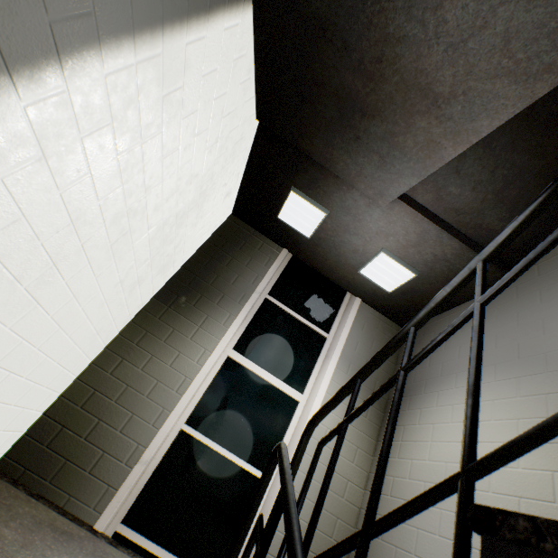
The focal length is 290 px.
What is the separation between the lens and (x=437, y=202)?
2815 millimetres

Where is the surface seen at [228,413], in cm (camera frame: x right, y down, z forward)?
(-53, 143, 308)

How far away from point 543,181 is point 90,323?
3.95 meters

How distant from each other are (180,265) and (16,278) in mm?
2087

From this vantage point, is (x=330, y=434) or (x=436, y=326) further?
(x=436, y=326)

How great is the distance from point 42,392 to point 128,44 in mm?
2415

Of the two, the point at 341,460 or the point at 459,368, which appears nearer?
the point at 459,368

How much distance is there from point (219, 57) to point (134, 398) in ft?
9.19

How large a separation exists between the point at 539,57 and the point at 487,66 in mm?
183

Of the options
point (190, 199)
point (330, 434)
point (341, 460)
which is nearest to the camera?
point (330, 434)

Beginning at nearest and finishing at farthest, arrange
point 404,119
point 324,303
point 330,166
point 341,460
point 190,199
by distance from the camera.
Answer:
point 404,119, point 190,199, point 330,166, point 341,460, point 324,303

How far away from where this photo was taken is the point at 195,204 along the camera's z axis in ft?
8.91

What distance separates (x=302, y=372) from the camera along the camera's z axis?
3.56 meters

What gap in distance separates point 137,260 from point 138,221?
45cm

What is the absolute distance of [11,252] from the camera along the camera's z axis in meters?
1.23

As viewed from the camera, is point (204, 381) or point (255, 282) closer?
point (204, 381)

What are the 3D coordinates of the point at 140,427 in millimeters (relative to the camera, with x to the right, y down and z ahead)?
(-1251, 1340, 2619)

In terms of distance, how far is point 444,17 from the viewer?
119cm

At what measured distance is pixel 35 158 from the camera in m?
1.08

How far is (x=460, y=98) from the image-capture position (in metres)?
1.45

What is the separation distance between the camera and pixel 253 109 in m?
2.61

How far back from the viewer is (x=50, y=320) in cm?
176

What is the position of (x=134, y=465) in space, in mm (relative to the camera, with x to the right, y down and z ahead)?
(-1240, 1595, 2484)
